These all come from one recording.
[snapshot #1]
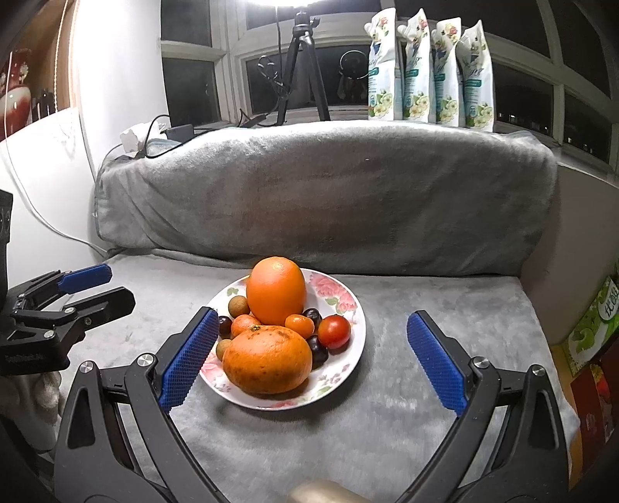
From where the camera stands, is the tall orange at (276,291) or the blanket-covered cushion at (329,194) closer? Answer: The tall orange
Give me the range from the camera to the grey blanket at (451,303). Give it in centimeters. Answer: Approximately 25 cm
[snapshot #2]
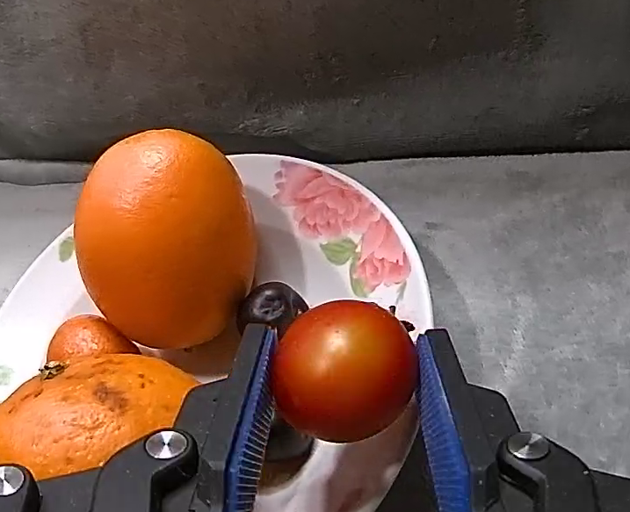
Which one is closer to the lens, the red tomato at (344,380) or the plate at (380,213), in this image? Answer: The red tomato
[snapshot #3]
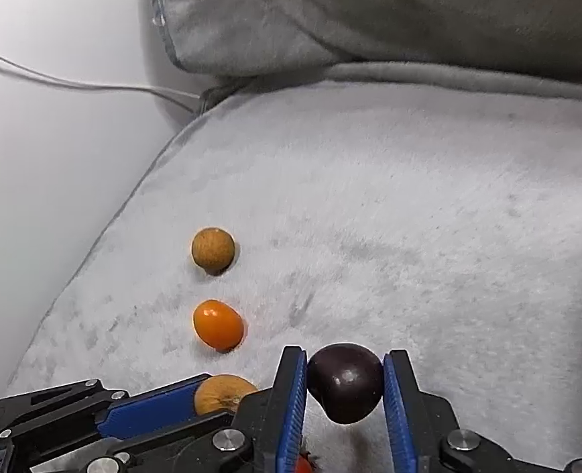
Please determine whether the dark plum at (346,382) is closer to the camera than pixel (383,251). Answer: Yep
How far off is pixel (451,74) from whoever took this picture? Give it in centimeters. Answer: Approximately 25 cm
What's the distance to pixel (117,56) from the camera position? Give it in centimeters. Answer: Approximately 38 cm
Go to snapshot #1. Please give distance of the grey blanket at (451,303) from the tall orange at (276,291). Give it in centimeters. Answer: Approximately 21 cm
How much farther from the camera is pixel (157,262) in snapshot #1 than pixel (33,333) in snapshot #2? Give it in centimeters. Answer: 19 cm
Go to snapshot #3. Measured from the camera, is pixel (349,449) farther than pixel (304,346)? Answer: Nope
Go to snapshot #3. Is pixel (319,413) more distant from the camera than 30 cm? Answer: Nope
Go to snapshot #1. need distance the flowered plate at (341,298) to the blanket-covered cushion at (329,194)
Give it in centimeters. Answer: Approximately 12 cm
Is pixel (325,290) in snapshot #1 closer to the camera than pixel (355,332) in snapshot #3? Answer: Nope
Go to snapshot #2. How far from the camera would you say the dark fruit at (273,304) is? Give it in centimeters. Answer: Approximately 17 cm
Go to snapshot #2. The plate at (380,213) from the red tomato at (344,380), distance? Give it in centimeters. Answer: Approximately 8 cm
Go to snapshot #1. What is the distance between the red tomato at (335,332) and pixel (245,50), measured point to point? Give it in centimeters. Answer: Approximately 113 cm
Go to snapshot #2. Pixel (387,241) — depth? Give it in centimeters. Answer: Approximately 17 cm
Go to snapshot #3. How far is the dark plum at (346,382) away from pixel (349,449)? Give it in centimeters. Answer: Approximately 5 cm
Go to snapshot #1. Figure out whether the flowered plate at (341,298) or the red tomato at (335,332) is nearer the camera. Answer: The red tomato
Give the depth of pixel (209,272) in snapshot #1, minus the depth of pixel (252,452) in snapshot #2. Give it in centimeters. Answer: 27 cm
